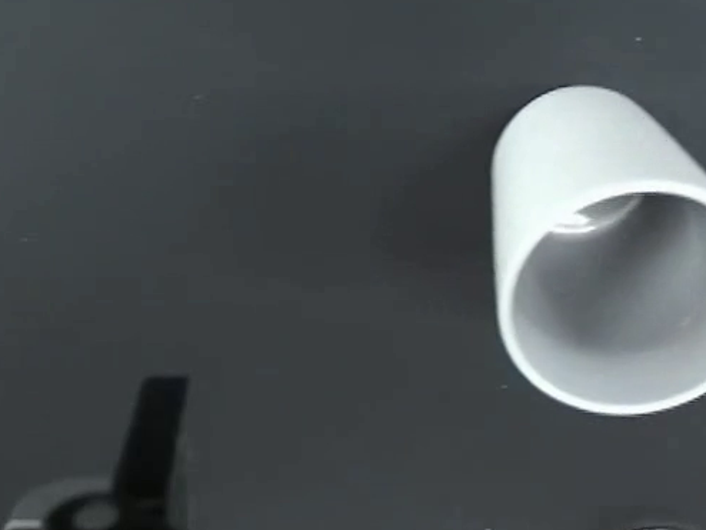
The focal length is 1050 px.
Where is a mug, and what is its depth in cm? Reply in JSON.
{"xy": [650, 272], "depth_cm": 40.9}
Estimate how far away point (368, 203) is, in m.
0.472
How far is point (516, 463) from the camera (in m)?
0.533
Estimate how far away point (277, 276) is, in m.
0.494
